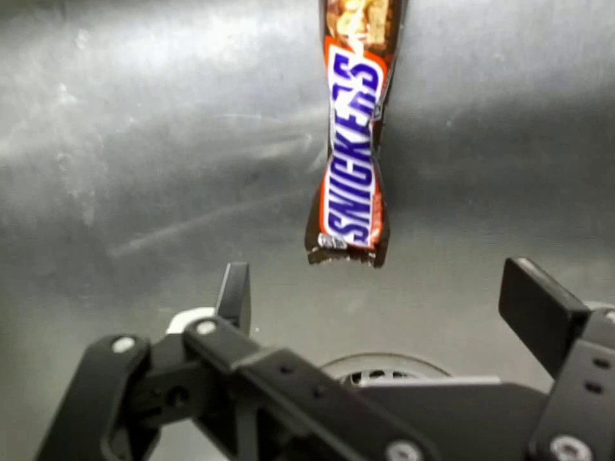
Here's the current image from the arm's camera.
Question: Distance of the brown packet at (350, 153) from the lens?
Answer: 188 millimetres

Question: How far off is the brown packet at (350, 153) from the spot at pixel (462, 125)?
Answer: 48 millimetres

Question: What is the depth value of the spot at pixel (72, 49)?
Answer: 188 millimetres

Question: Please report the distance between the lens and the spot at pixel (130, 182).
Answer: 209 millimetres

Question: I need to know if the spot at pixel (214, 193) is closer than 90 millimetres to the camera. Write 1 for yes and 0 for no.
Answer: 0

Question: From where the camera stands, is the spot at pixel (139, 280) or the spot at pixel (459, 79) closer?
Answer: the spot at pixel (459, 79)

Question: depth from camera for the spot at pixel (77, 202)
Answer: 212 millimetres

